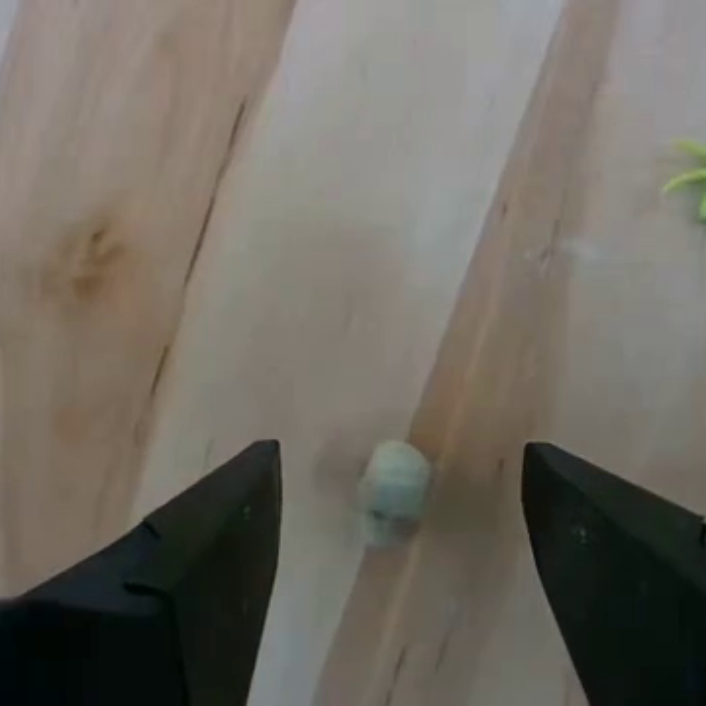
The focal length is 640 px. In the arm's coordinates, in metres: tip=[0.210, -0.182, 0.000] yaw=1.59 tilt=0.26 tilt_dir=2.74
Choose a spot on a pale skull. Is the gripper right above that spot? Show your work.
Pale skull: pixel (395, 491)
Spot straight below the gripper: (398, 458)
Gap right in the picture ≈ 0.000 m
Gap up in the picture ≈ -0.006 m
Picture right, in the arm's axes = (cos(yaw), sin(yaw)) = (cos(1.59), sin(1.59)) = (-0.019, 1.000)
Picture up, in the arm's axes = (-sin(yaw), cos(yaw)) = (-1.000, -0.019)
Move = gap right × picture right + gap up × picture up = 0.000 × (-0.019, 1.000) + (-0.006) × (-1.000, -0.019) = (0.006, 0.000) m
Goal = tip + move = (0.210, -0.182) + (0.006, 0.000) = (0.216, -0.182) m
Length of the move = √(0.006² + 0.000²) = 0.006 m
Lined up (within 0.02 m)? 0.006 < 0.02, so yes
